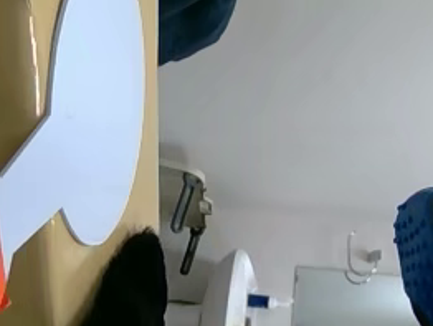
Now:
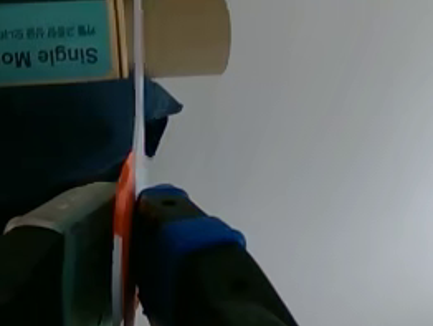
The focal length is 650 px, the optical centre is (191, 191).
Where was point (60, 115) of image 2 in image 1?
out of view
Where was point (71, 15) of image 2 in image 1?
out of view
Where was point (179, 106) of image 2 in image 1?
out of view
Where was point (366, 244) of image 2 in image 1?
out of view
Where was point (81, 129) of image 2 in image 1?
out of view
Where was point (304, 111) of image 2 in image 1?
out of view
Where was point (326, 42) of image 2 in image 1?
out of view
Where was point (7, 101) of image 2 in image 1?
out of view
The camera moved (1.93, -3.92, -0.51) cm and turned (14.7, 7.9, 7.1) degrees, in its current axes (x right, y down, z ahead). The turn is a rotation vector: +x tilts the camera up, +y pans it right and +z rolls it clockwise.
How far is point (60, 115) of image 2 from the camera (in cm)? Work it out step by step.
In image 1: out of view, so can't triangulate
Depth ≈ 52.4 cm
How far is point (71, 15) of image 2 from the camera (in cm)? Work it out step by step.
In image 1: out of view, so can't triangulate
Depth ≈ 54.0 cm
